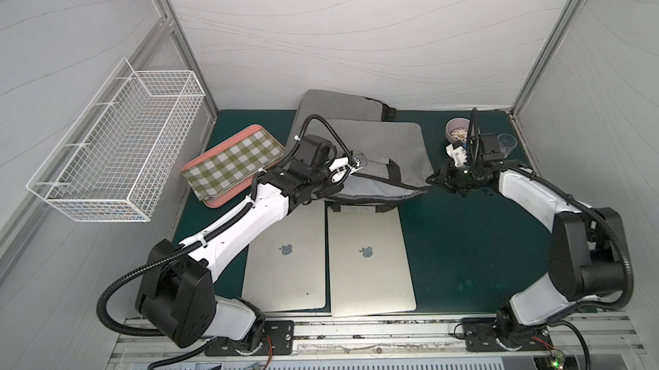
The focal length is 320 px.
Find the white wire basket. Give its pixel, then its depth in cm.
(114, 162), 69.7 cm
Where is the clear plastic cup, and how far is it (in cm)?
(505, 142), 109.7 cm
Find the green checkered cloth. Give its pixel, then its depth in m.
(212, 176), 1.041 m
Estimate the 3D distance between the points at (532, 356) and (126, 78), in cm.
115.1
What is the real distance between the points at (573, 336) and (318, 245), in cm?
63.9
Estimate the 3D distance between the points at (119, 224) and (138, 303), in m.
0.411
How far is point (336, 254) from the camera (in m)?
0.878
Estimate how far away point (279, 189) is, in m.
0.570
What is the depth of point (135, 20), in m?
0.850
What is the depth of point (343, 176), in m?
0.707
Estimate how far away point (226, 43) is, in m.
1.028
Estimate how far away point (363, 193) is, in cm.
92.4
